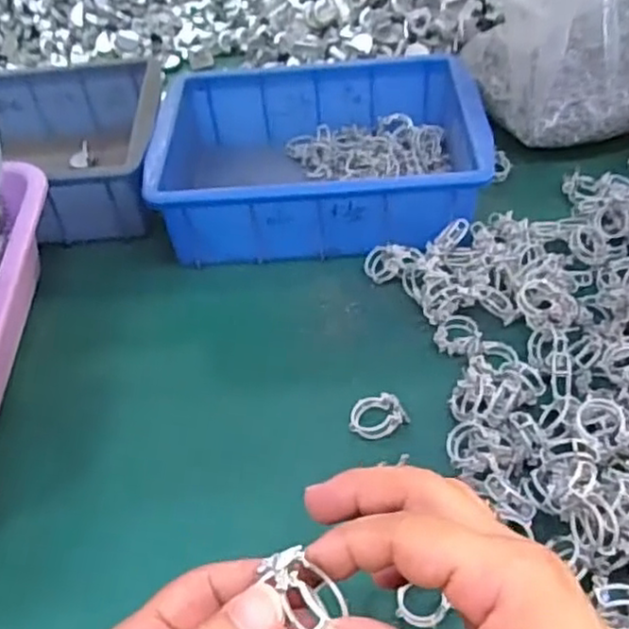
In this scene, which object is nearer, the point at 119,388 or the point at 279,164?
the point at 119,388

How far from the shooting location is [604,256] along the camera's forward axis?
1.510ft

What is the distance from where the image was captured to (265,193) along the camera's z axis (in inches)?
18.16

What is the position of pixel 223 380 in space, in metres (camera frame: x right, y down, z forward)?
(-0.060, 0.043, 0.441)

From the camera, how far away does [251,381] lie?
1.438 ft

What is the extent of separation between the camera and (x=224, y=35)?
736 millimetres

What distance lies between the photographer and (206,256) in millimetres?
493

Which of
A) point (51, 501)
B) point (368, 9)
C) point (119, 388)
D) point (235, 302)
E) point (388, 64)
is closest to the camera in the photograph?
point (51, 501)

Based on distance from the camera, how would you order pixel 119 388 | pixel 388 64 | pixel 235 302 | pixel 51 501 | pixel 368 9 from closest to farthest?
pixel 51 501
pixel 119 388
pixel 235 302
pixel 388 64
pixel 368 9

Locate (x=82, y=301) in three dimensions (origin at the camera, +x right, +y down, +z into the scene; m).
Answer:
(-0.171, -0.009, 0.496)

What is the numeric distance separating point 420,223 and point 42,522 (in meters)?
0.308

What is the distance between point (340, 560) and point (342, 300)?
0.271 metres

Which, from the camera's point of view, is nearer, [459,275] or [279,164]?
[459,275]

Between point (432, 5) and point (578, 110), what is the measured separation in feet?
0.698

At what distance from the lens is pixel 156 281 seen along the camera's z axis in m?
0.513

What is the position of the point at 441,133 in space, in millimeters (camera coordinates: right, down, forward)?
(106, -151, 561)

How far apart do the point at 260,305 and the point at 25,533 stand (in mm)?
210

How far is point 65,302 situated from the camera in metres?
0.493

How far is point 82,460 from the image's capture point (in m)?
0.406

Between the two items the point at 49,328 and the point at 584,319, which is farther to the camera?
the point at 49,328

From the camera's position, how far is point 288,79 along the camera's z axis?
56.4 cm

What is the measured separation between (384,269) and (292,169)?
15.5 cm

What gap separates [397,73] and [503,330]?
0.837ft
